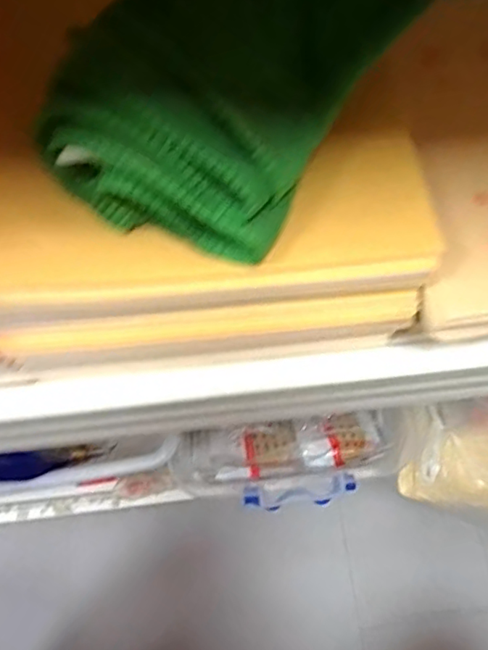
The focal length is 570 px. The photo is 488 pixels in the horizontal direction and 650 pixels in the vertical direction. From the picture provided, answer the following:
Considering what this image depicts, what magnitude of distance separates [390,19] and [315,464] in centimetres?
45.8

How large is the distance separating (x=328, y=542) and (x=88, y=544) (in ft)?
1.150

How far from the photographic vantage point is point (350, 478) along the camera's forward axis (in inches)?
21.97

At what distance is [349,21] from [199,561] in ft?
2.608

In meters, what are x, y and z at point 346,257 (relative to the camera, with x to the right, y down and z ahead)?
(0.041, -0.027, 0.226)

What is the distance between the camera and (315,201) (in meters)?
0.232

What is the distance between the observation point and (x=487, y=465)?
63.0 centimetres

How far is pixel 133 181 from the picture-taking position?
0.194 meters

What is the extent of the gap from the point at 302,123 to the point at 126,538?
77.3 cm

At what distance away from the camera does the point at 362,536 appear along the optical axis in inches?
33.96

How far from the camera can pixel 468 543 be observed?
853 millimetres

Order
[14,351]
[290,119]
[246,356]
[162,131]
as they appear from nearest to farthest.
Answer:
[162,131] → [290,119] → [14,351] → [246,356]

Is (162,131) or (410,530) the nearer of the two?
(162,131)

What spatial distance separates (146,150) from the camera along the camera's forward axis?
0.188 m

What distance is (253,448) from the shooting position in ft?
2.026

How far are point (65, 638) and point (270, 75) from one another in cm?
84.2

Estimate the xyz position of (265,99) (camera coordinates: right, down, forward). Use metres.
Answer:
(0.008, -0.082, 0.202)

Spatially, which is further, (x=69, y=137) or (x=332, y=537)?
(x=332, y=537)

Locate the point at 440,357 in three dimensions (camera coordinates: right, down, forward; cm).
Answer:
(10.6, 1.7, 30.5)

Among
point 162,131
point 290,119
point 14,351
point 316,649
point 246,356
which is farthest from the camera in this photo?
point 316,649

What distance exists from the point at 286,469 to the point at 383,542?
378 millimetres

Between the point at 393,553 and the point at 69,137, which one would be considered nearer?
the point at 69,137

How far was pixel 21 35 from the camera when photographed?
0.267 m
